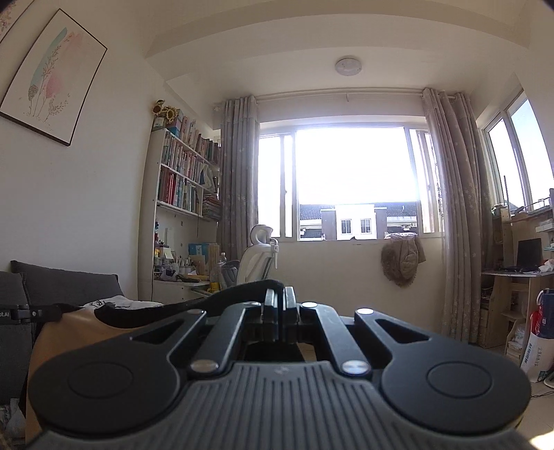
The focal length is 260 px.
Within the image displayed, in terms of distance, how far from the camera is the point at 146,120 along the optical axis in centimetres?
155.0

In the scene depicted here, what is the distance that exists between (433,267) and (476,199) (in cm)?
75.9

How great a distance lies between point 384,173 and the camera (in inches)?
92.99

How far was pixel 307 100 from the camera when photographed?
2.424 metres

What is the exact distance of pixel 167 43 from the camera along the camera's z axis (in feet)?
4.678

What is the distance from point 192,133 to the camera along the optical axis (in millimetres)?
1983

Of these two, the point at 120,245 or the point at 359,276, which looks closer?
the point at 120,245

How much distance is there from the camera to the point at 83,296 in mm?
852

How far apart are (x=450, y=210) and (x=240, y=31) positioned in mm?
2164

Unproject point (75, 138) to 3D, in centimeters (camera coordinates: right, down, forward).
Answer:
(-105.2, -47.4, 95.3)

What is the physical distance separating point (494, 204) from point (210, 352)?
9.227ft

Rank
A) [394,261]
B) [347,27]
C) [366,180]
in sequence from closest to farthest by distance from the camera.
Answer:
[347,27] → [394,261] → [366,180]

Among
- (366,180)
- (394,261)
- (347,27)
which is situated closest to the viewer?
(347,27)

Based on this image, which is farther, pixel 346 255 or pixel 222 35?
pixel 346 255

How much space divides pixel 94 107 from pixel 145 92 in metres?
0.549

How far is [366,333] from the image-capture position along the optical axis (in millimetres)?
73

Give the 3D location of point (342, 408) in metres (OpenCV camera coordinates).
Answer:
(0.013, 0.036, 0.042)

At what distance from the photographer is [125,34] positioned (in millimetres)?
1118

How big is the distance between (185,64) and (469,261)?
9.247ft

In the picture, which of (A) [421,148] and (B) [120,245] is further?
(A) [421,148]

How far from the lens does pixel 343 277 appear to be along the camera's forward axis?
7.437ft

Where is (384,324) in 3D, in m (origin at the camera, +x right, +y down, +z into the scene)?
(0.035, 0.032, 0.077)

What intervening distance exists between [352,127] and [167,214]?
1994 millimetres
